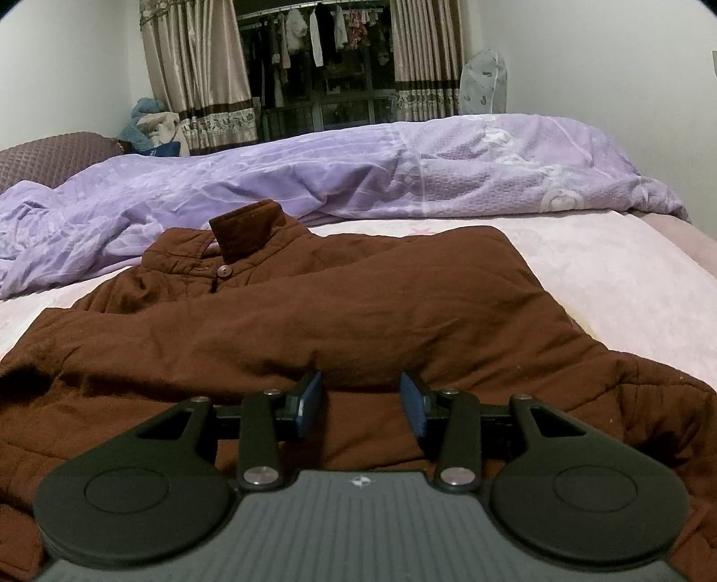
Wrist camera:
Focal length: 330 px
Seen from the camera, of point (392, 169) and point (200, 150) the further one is point (200, 150).
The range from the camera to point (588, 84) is 100.4 centimeters.
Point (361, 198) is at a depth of 41.3 centimeters.
